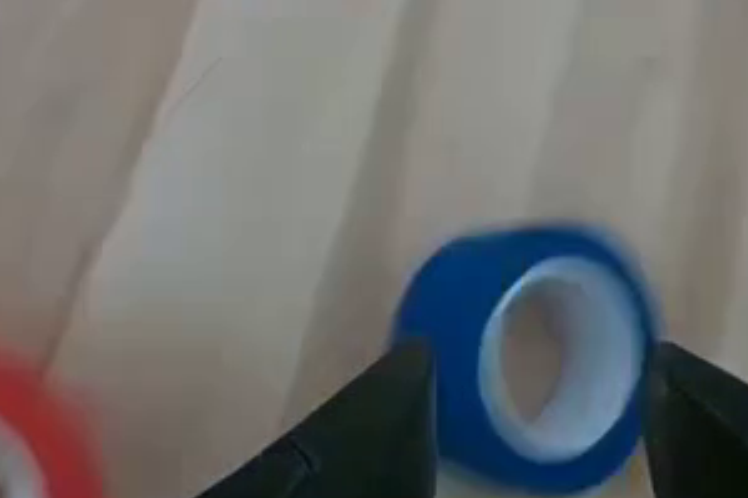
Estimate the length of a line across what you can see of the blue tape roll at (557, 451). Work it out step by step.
Real size ≈ 6.2 cm
Edge pixels: (523, 230), (523, 486)
Apparent size = 486 - 230 = 256 px
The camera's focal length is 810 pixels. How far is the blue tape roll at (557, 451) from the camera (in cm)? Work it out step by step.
Distance = focal length × real size / apparent size = 810 × 6.2 / 256 = 19.6 cm
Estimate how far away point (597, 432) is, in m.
0.206
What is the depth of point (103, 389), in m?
0.156
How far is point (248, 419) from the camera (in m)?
0.171
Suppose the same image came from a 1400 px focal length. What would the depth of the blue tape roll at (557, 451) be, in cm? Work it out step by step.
Distance = focal length × real size / apparent size = 1400 × 6.2 / 256 = 33.9 cm
